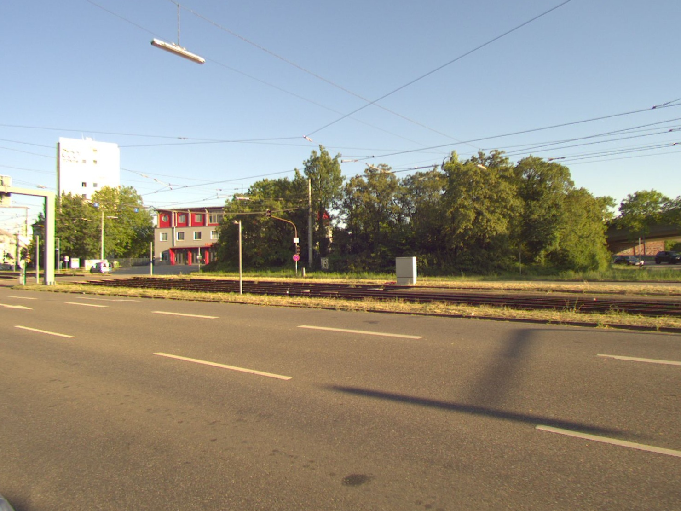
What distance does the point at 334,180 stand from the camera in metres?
56.0

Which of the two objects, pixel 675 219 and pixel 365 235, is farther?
pixel 675 219

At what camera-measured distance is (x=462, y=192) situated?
40.5 m

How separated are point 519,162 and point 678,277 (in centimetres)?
1868

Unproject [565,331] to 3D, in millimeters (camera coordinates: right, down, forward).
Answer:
(4474, 1471, 9186)

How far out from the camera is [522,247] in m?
46.7

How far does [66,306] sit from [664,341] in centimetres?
1748

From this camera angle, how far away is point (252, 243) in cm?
6960

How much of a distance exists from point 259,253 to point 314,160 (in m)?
12.8

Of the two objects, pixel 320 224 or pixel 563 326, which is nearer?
pixel 563 326

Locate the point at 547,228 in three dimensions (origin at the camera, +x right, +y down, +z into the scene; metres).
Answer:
(19.33, -2.47, 43.03)

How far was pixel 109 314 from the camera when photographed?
13.6 m

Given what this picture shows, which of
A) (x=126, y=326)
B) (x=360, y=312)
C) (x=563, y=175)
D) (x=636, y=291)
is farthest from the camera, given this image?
(x=563, y=175)

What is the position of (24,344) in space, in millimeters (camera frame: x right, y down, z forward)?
(-5943, 1619, 8600)

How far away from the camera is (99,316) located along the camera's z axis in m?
12.9

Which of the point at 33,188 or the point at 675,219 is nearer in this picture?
the point at 33,188

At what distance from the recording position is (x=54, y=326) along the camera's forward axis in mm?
10990

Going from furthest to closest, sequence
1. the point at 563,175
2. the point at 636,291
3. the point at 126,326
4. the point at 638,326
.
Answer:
1. the point at 563,175
2. the point at 636,291
3. the point at 126,326
4. the point at 638,326

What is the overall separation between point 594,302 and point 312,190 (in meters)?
45.0

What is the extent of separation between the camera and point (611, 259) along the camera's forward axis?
1931 inches

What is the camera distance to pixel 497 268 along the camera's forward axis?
4266 cm

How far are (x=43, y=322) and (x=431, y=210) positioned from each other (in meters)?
40.1

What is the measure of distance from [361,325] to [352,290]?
14.2 meters
